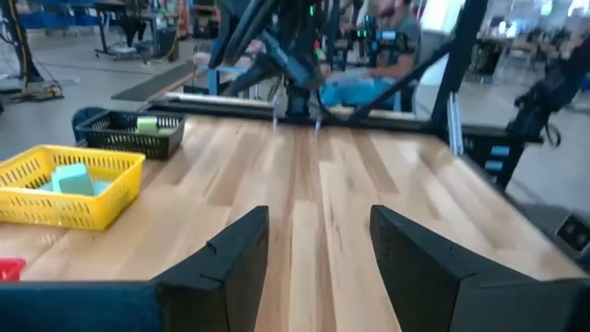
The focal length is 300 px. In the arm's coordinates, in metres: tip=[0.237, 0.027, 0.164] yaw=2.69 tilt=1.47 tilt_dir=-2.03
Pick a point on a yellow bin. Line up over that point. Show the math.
Yellow bin: at (90, 211)
Spot straight below the gripper: below the image
Error right in the image ≈ -0.230 m
Error up in the image ≈ 0.186 m
Image right, in the arm's axes = (cos(yaw), sin(yaw)) = (cos(2.69), sin(2.69)) = (-0.900, 0.436)
Image up, in the arm's axes = (-sin(yaw), cos(yaw)) = (-0.436, -0.900)
Move = error right × image right + error up × image up = -0.230 × (-0.900, 0.436) + 0.186 × (-0.436, -0.900) = (0.126, -0.268) m
Goal = tip + move = (0.237, 0.027) + (0.126, -0.268) = (0.363, -0.241) m
Distance to move = √(0.126² + (-0.268)²) = 0.296 m
Lined up already (within 0.02 m)? 0.296 ≥ 0.02, so no
